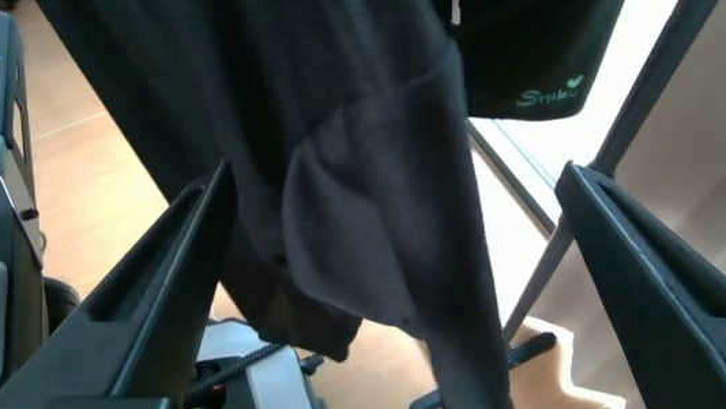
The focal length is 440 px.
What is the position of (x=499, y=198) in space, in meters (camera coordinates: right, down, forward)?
(0.405, -0.018, 1.302)

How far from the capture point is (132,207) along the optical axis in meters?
1.36

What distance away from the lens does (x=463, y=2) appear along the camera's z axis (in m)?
0.53

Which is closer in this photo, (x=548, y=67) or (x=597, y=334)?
(x=548, y=67)

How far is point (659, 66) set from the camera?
27.7 cm

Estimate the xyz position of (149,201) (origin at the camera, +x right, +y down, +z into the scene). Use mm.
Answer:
(-676, -10, 1376)

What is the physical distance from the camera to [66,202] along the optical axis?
1397 mm

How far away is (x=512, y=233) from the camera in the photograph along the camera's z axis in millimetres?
1234

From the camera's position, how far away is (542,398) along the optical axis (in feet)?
3.32

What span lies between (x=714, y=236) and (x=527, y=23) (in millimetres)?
366

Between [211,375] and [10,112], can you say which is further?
[211,375]

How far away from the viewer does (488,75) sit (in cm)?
60.0

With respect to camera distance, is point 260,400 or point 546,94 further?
point 260,400

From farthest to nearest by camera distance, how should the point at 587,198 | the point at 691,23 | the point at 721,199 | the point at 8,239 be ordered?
the point at 721,199 > the point at 8,239 > the point at 691,23 > the point at 587,198

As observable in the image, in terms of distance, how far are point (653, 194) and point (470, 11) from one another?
0.39m

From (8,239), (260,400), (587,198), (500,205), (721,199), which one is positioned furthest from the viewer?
(500,205)

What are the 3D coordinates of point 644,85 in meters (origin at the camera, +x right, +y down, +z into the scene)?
(0.190, -0.081, 0.291)

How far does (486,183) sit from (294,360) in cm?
80.5

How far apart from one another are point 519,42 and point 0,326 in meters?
0.58

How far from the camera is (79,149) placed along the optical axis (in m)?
1.52

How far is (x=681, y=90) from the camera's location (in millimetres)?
524

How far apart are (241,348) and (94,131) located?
1138mm

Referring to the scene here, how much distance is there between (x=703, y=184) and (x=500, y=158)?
2.545 ft
